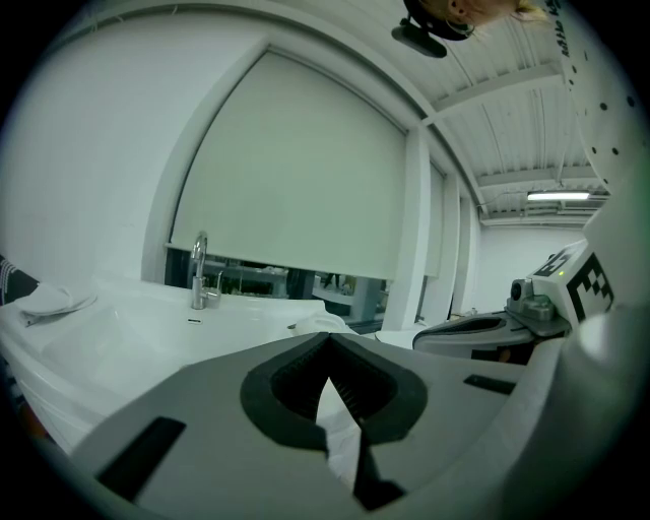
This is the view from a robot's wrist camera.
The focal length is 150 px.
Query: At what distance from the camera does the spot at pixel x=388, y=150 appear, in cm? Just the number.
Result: 116.3
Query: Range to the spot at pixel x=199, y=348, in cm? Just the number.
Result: 28.1
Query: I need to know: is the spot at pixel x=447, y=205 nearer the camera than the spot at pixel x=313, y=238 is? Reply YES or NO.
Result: NO
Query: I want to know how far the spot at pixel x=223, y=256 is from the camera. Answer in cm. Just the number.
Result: 65.0
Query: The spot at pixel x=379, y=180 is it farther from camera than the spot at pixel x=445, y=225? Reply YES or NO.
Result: NO
